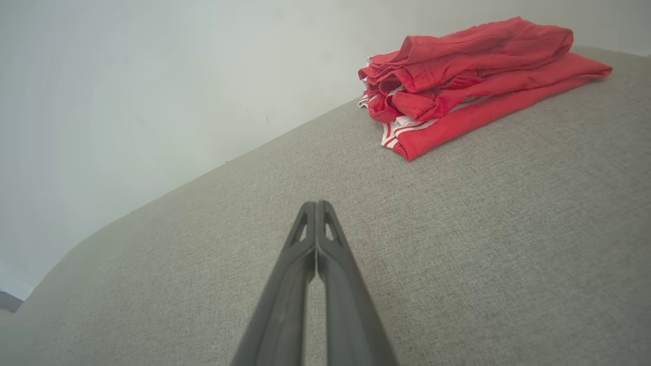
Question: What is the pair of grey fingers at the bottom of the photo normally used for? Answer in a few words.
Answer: Gripping and picking up objects

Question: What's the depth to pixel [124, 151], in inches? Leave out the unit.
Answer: 24.7

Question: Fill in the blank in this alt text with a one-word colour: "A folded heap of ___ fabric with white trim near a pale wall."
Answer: Red

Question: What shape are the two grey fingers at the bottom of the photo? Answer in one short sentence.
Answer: They are long and taper to narrow tips.

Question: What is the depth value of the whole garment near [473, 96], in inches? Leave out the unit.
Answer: 9.5

